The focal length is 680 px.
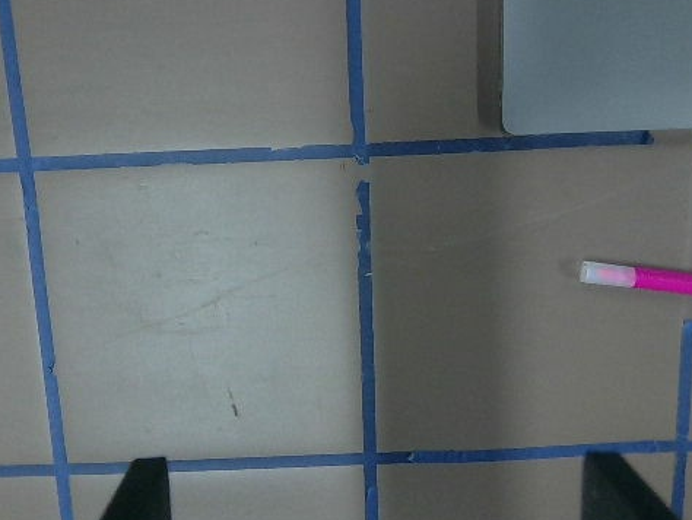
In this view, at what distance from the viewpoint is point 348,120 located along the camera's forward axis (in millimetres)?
477

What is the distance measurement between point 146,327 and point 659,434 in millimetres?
402

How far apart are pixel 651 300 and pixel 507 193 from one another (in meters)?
0.137

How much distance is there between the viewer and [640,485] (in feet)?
0.431

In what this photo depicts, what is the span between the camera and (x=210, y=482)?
1.770ft

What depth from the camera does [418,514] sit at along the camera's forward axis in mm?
551

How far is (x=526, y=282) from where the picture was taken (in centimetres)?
50.8

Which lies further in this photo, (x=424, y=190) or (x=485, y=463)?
(x=485, y=463)

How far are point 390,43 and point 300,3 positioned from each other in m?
0.068

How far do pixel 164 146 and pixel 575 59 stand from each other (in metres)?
0.293

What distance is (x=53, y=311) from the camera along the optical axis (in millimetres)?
503

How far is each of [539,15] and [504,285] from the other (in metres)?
0.192

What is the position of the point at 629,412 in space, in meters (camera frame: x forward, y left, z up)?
(0.535, -0.218, -0.117)

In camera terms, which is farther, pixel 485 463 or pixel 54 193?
pixel 485 463

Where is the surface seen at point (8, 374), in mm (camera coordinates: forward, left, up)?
(514, 259, -88)

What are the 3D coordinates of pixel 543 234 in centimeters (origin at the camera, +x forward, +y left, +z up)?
(50.0, -14.4, 1.9)

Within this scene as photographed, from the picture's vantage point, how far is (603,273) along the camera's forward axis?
0.501m

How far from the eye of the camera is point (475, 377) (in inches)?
20.67

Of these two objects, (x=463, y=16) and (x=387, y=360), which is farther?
(x=387, y=360)

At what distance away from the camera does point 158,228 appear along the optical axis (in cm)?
49.1

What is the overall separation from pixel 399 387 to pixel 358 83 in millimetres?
230
